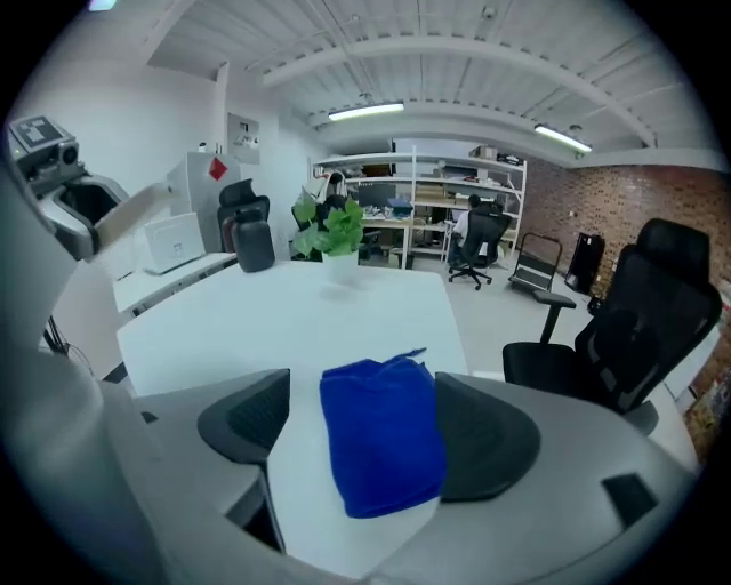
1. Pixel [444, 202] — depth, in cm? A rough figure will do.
255 cm
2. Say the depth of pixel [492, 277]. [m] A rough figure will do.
2.32 m
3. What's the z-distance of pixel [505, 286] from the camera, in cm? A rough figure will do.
206 cm
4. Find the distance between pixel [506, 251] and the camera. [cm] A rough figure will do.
275 cm
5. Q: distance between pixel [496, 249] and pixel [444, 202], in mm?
1276 mm
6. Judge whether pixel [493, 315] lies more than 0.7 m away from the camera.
Yes
